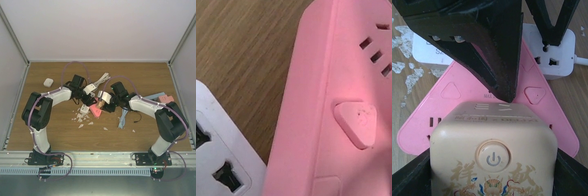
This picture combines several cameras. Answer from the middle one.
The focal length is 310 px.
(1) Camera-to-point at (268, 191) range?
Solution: 9.8 centimetres
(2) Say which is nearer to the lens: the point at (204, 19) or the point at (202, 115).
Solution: The point at (202, 115)
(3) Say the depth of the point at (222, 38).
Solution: 14.5 centimetres
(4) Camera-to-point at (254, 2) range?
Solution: 15.1 centimetres
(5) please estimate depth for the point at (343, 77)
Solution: 10.1 centimetres
